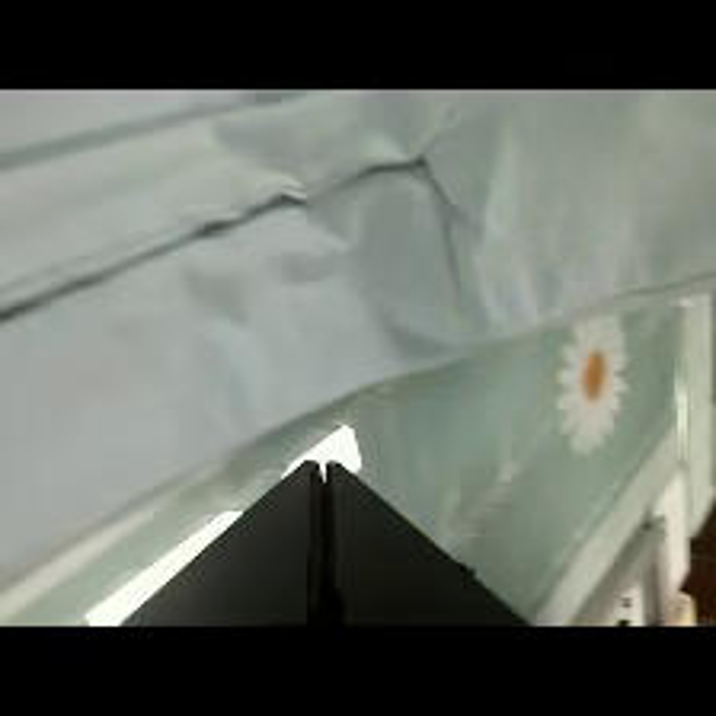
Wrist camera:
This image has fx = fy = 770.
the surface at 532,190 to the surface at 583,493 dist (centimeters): 23.6
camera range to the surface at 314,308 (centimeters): 34.1
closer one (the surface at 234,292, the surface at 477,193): surface at 234,292
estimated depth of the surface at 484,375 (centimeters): 45.3
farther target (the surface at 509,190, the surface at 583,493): surface at 583,493
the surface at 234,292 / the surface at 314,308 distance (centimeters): 4.7
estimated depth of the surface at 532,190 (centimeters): 47.5
